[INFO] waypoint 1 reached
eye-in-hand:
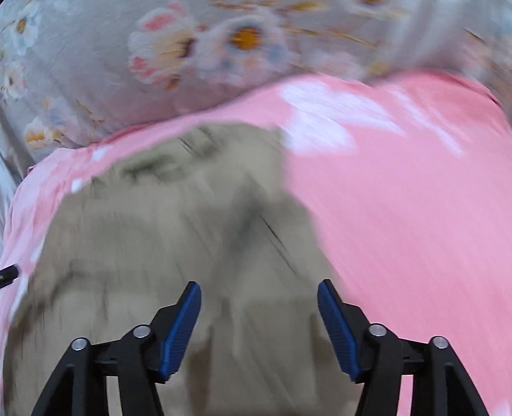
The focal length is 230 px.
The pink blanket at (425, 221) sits 205 millimeters from the camera.
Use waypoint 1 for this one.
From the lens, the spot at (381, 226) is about 214 millimeters away.
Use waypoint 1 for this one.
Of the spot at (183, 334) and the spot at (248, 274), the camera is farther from the spot at (248, 274).
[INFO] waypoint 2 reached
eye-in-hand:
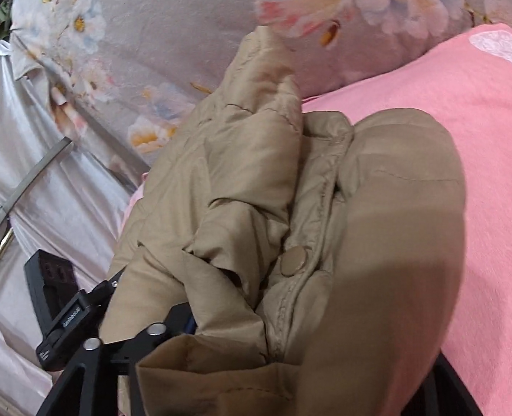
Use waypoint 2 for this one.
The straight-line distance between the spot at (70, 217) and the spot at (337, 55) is 800 millimeters.
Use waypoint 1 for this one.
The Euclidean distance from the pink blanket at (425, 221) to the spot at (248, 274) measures 201 millimeters.
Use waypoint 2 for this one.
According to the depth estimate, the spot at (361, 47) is 286 millimeters from the camera.
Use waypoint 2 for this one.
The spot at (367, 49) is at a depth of 285 millimeters.
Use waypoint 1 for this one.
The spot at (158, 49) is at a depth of 377 millimeters.
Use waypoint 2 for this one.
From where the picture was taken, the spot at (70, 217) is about 545 millimeters away.
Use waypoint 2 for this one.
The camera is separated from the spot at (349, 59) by 314 millimeters.
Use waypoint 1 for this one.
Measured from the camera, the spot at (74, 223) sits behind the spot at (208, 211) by 73 millimeters.
